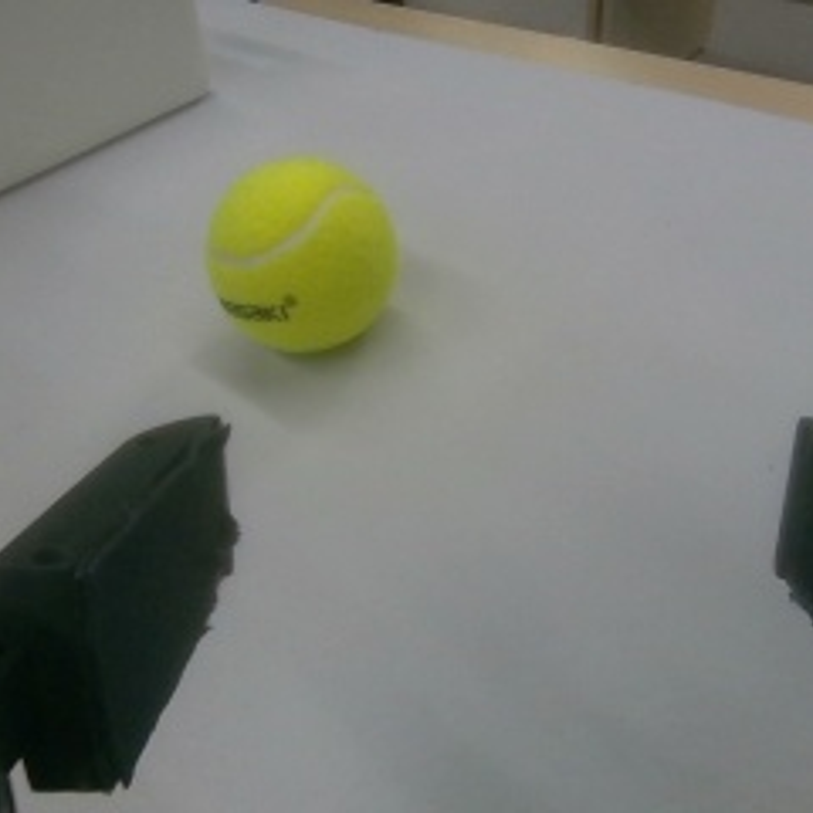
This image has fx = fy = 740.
Need depth of the ball from the camera. Measure in millimeters. Just the number.
230
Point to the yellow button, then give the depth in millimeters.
Not found.
